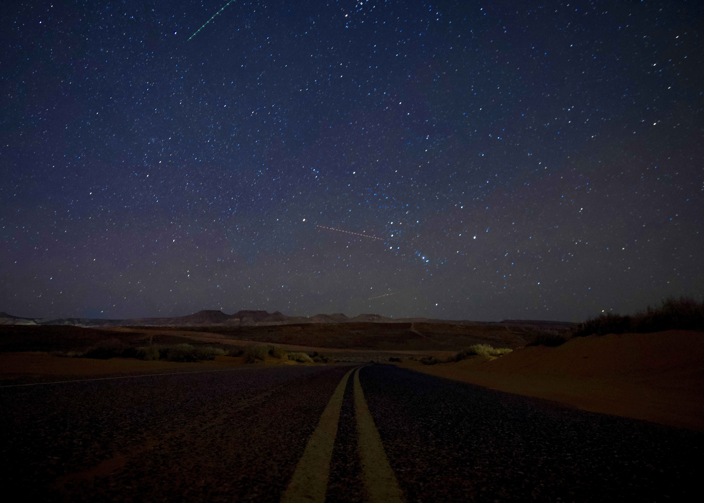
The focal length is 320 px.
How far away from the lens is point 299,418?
2740mm

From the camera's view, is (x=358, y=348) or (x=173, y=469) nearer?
(x=173, y=469)

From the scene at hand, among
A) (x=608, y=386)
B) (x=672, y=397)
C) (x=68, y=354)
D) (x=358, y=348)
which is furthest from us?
(x=358, y=348)

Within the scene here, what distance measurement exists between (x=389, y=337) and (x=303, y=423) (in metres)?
54.4

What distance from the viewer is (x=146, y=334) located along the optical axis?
3694cm

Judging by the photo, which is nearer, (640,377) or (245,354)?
(640,377)

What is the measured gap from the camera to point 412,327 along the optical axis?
6378cm

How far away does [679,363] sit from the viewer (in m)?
6.45

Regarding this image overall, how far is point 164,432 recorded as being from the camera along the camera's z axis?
222 cm

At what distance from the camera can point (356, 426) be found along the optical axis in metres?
2.52

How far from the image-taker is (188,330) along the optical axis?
2093 inches

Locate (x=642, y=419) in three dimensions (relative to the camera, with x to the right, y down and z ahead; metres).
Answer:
(3.07, 1.77, 3.37)

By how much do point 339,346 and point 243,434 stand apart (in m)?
47.4

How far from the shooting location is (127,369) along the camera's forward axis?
27.2 feet

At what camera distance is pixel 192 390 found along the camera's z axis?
435 cm

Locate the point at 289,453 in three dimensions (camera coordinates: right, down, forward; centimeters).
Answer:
(-36, 116, 183)

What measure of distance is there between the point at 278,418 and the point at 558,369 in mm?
8980

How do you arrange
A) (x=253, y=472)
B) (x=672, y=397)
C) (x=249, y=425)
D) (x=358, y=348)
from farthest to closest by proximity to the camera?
(x=358, y=348) → (x=672, y=397) → (x=249, y=425) → (x=253, y=472)

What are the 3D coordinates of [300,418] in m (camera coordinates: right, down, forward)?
(-0.44, 1.44, 2.74)

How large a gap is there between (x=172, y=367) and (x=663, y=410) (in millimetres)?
10614

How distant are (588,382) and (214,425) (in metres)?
8.20

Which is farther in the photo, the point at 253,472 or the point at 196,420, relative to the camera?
the point at 196,420

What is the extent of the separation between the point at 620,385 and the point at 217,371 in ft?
28.9
